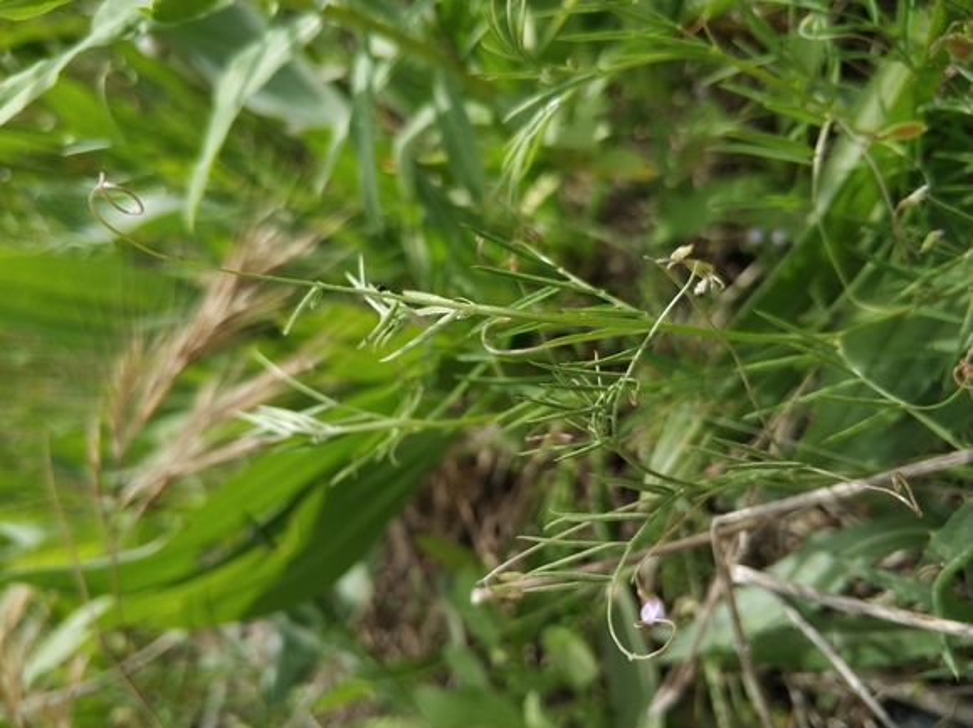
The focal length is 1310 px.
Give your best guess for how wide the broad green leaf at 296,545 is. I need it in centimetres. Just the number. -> 2.8
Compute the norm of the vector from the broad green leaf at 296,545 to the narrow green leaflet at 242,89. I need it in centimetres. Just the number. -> 10.8
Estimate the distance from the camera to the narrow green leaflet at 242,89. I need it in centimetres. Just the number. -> 27.2
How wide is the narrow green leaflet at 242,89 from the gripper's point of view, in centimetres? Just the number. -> 0.7
